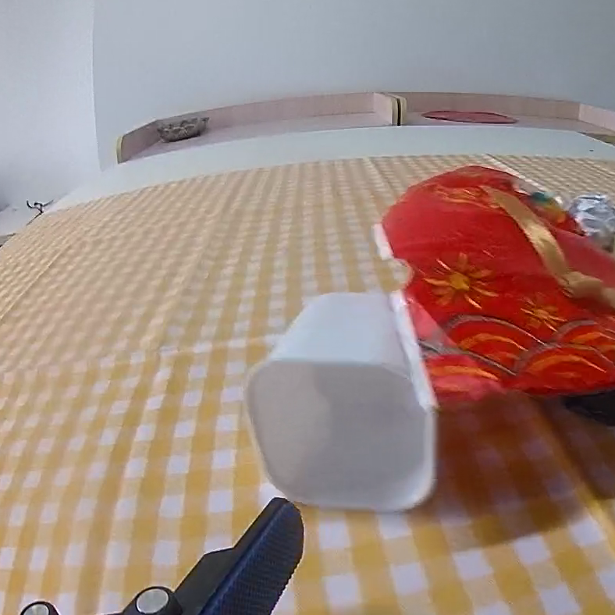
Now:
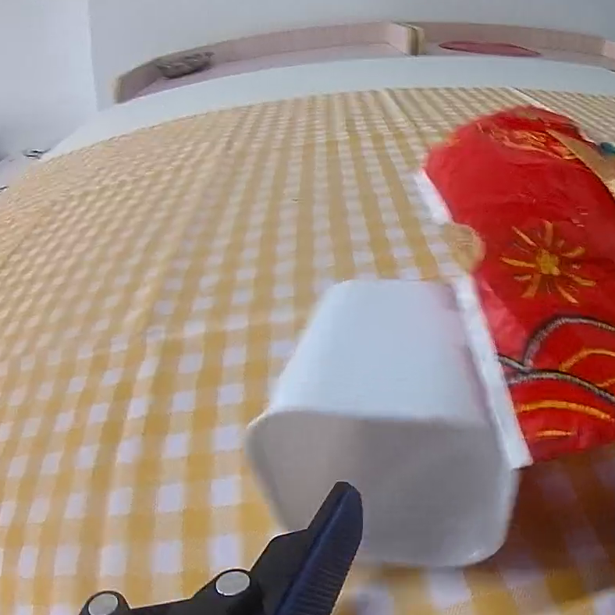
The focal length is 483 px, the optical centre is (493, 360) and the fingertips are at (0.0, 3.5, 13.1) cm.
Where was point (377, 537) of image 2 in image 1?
[336, 487]
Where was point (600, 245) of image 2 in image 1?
[507, 268]
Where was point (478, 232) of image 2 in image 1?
[409, 263]
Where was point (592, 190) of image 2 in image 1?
[508, 230]
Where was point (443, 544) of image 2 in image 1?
[388, 484]
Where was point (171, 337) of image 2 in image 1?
[182, 353]
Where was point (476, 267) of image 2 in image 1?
[406, 286]
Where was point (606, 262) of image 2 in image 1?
[509, 279]
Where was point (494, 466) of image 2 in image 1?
[421, 418]
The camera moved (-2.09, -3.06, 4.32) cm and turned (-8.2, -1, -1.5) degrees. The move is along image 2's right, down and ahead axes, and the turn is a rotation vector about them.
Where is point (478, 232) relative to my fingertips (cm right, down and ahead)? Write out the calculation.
Same point in image 1: (409, 263)
Lens distortion: small
Without the rotation = (409, 263) rotated by (8.2, 1, 1.5) degrees = (418, 187)
Disparity in x = 418 − 478 = -60 px
Pixels from centre = 418 − 493 = -75 px
Depth = (focal length × move right − pixels from centre × move ahead) / disparity = (483 × (-2.09) − (-75) × 4.32) / (-60) = (-1009.47 − (-324)) / (-60) = -685.47 / (-60) = 11.4 cm
Right of the camera = (x − centre x) × depth / focal length = (478 − 493) × 11.4 / 483 = -0.4 cm
Down from the camera = (y − centre y) × depth / focal length = (232 − 360) × 11.4 / 483 = -3.0 cm
From the fingertips = (right, down, depth) − fingertips = (-0.4, -3.0, 11.4) − (0.0, 3.5, 13.1) = (-0.4, -6.5, -1.7) cm
If I closed now, would that point be between the fingertips? no
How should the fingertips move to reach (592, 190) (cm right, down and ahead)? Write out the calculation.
Same point in image 1: (508, 230)
Lens distortion: too large to triangulate
Depth ≈ 14.1 cm
Right of the camera ≈ 3.1 cm
Down from the camera ≈ -5.3 cm
From the fingertips = (right, down, depth) − fingertips = (3.1, -5.3, 14.1) − (0.0, 3.5, 13.1) = (3.1, -8.8, 1.0) cm
If I closed now, would that point be between the fingertips? no
